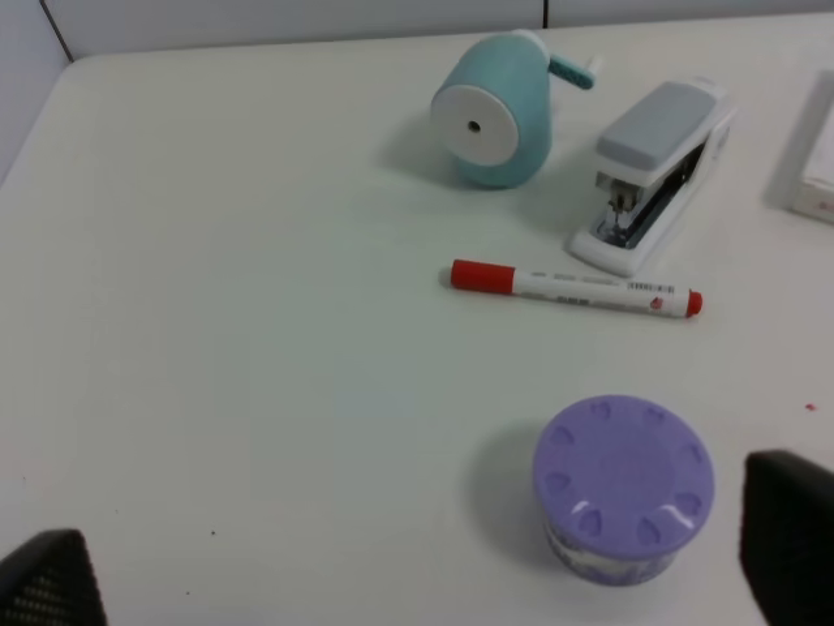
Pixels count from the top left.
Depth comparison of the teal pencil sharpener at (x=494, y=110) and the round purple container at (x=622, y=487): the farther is the teal pencil sharpener.
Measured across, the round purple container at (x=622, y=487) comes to 7.6 cm.
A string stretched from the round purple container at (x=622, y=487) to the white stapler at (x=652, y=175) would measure 18.3 cm.
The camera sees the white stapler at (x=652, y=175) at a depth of 43.7 cm.
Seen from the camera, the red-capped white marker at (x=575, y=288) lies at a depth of 46.8 cm.
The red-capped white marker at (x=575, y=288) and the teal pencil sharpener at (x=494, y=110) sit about 11.8 cm from each other.
